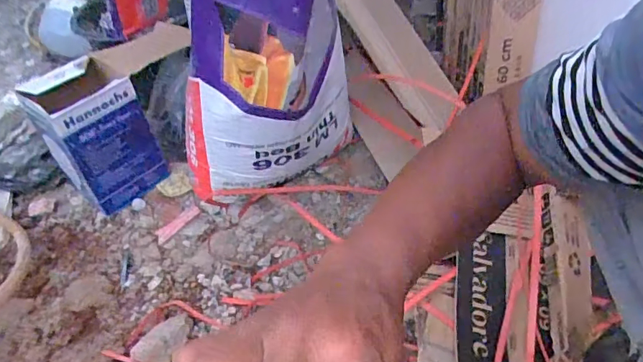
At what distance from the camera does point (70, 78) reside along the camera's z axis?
2.624ft

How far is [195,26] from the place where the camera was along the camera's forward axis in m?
0.638

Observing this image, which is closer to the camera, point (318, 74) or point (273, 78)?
point (273, 78)

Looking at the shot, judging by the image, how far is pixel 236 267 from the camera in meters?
0.752

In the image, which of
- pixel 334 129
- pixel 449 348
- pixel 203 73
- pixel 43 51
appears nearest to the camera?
pixel 449 348

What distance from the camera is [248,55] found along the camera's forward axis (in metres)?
0.601

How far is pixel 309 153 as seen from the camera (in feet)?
2.662

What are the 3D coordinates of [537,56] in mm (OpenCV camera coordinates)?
(358, -206, 792)

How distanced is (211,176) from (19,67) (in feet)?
2.754

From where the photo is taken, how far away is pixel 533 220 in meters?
0.648

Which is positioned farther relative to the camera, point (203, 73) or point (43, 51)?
point (43, 51)

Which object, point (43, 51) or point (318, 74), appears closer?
point (318, 74)

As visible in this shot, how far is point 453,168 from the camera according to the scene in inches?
15.04

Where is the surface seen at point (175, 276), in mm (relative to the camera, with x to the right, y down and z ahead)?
(-240, 158, 767)

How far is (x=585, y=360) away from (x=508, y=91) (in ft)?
1.419

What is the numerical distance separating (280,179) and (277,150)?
3.74 inches

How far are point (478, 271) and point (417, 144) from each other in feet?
0.812

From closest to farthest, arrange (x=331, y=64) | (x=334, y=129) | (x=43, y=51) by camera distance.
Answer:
1. (x=331, y=64)
2. (x=334, y=129)
3. (x=43, y=51)

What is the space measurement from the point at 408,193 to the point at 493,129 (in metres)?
0.081

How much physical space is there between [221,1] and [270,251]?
1.301ft

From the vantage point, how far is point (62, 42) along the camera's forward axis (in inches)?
48.87

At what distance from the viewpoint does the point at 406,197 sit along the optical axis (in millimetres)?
392

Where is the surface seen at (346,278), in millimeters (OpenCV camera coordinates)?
(13, 53, 256)
